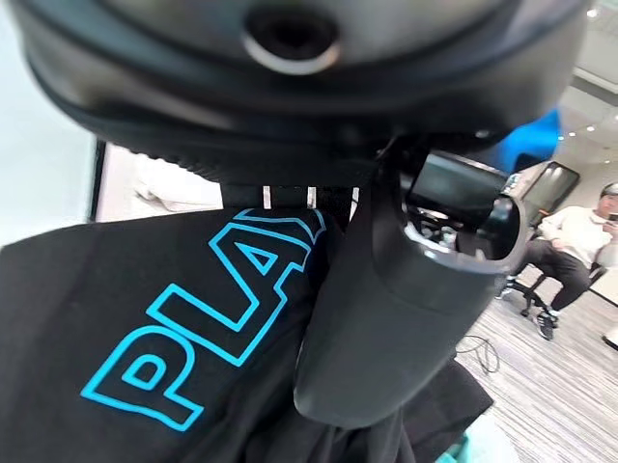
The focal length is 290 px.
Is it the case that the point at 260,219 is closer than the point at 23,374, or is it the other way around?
the point at 23,374

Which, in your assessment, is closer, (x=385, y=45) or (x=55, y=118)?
(x=385, y=45)

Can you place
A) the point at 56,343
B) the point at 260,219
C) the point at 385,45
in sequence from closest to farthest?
1. the point at 385,45
2. the point at 56,343
3. the point at 260,219

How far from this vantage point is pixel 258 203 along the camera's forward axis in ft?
0.339

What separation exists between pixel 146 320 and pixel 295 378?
0.043 m

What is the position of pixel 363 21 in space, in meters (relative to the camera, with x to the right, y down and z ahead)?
(0.006, -0.031, 0.042)

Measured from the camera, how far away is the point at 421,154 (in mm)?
60

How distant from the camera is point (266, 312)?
0.090 m

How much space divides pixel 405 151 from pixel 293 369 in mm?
68

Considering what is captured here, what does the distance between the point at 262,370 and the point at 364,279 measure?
4.5 cm

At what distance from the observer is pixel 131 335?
0.074 m

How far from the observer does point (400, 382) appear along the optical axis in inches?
2.78

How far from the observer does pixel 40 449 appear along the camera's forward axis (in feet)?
0.198

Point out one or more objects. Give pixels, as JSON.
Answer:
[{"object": "black shirt", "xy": [175, 329]}]

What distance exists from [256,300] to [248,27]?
0.223 ft

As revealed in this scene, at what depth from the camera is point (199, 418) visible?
7.7 cm

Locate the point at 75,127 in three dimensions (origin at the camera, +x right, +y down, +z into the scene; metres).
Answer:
(-0.168, -0.078, 0.199)

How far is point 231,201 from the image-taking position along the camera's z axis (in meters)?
0.102
